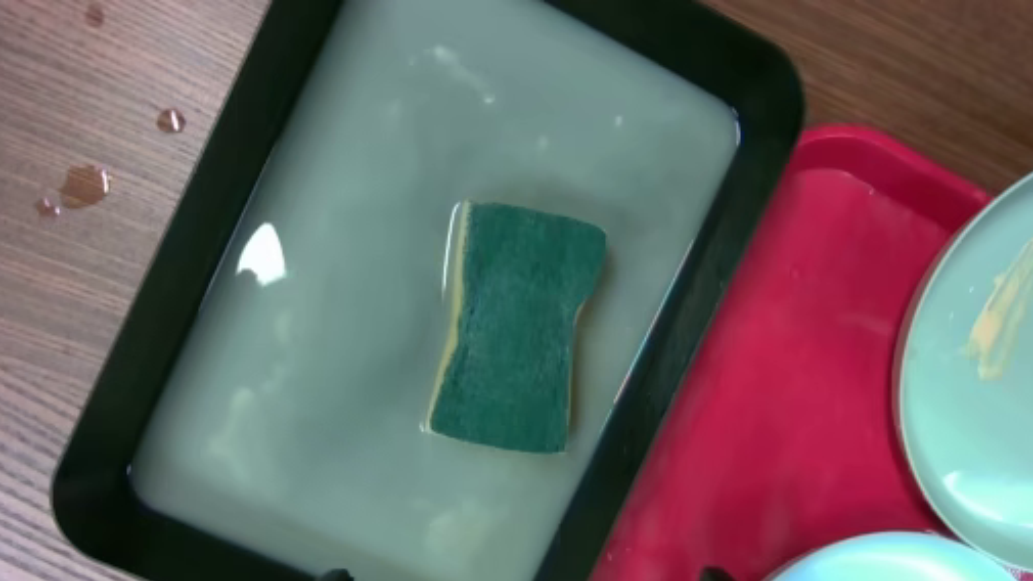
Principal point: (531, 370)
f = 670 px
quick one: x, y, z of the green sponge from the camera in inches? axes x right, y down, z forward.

(-0.1, -1.7, 9.7)

